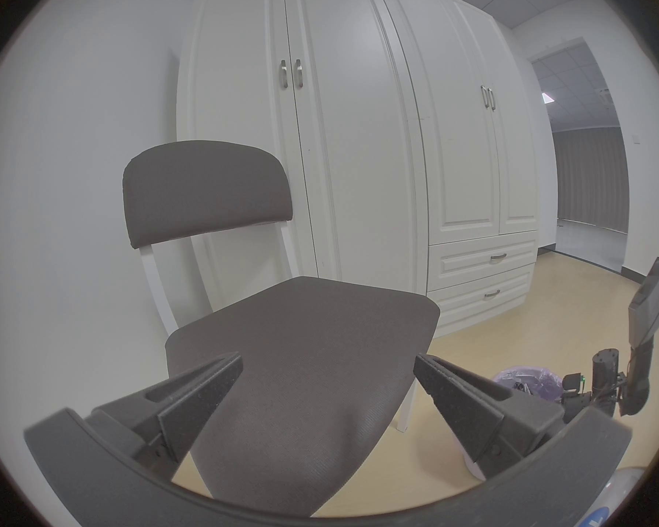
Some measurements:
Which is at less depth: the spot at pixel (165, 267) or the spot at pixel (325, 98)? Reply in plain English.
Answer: The spot at pixel (325, 98) is closest.
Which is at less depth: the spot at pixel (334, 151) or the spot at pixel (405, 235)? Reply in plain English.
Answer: The spot at pixel (334, 151) is closest.
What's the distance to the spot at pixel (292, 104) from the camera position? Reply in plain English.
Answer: I'd say 18.1 inches.
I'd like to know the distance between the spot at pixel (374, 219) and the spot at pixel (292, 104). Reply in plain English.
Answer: They're about 17.2 inches apart.
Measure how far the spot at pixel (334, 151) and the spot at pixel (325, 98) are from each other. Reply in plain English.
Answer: Around 7.0 inches, point to point.
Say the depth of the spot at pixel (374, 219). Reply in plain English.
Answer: Depth: 23.1 inches.
